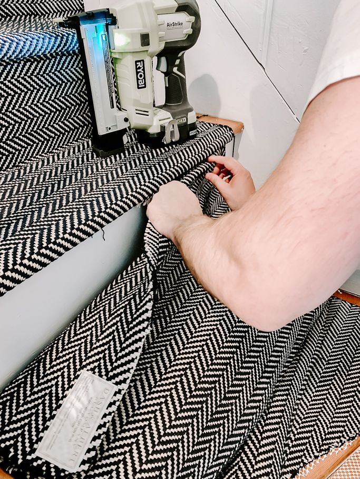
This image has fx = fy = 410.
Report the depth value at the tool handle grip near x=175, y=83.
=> 0.710 m
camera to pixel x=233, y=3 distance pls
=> 0.789 m
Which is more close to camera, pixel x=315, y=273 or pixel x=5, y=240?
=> pixel x=315, y=273
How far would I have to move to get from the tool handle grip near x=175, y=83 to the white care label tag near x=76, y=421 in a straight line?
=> 0.546 m
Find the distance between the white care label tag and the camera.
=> 0.476 m
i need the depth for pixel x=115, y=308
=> 0.552 m
